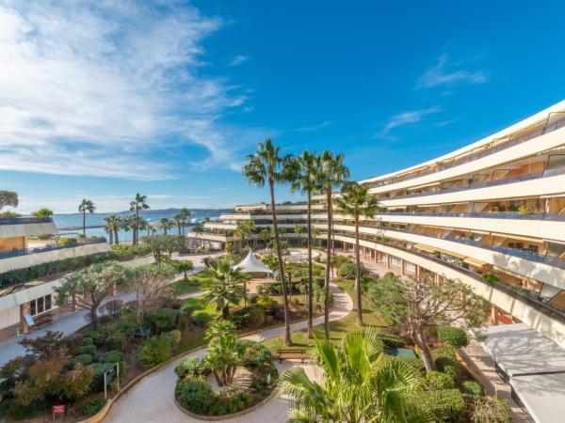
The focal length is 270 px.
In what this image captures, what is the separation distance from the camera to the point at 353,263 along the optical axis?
39.0 meters

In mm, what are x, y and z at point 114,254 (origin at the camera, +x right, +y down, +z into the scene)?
(-20795, 5301, 33719)

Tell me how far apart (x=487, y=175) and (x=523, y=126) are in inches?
255

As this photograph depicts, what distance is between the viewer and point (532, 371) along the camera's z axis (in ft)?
38.2

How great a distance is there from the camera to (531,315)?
14445mm

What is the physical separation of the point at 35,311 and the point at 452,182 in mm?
42672

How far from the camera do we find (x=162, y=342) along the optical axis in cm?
1670

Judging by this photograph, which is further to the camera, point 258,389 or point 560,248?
point 560,248

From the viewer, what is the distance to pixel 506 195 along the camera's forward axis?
18.5m

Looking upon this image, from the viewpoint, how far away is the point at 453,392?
11.6 m

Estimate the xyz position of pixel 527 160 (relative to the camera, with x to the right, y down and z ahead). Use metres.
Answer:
(17.72, -3.71, 19.69)

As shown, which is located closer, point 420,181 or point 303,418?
point 303,418

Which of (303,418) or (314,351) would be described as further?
(314,351)

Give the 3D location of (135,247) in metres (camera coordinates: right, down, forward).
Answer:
(-22.66, 5.57, 41.91)

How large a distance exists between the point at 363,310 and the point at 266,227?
49808 mm

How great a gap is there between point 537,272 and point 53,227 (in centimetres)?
3901

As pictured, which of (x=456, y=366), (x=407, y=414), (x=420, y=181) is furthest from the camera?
(x=420, y=181)

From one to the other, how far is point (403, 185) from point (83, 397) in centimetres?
3892

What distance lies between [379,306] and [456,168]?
17.1m

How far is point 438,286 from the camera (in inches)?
584

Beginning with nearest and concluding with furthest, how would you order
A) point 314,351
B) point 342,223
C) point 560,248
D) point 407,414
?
point 407,414 < point 314,351 < point 560,248 < point 342,223

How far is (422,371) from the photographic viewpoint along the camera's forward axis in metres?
14.1

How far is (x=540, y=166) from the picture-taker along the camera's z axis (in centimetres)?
1973
